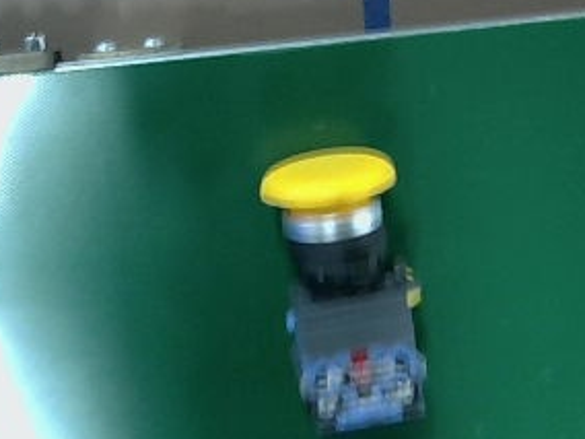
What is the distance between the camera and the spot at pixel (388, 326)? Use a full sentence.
From the lens, the spot at pixel (388, 326) is about 295 mm away.
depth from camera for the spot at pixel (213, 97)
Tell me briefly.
The depth of the spot at pixel (213, 97) is 290 mm.
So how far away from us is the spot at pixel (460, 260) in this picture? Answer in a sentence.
The distance between the camera and the spot at pixel (460, 260) comes out to 309 mm.
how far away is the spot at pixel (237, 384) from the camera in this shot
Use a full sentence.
In this image, the depth of the spot at pixel (237, 384) is roughly 310 mm.
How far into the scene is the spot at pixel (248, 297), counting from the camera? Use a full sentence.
The spot at pixel (248, 297) appears at a camera distance of 305 mm.
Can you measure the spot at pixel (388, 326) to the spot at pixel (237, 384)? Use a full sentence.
In the real scene, the spot at pixel (388, 326) and the spot at pixel (237, 384) are separated by 53 mm, point to point.
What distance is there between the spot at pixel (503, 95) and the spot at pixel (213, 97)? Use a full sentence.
The spot at pixel (503, 95) and the spot at pixel (213, 97) are 89 mm apart.
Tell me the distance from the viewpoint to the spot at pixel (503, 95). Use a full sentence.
The spot at pixel (503, 95) lies at roughly 299 mm from the camera.
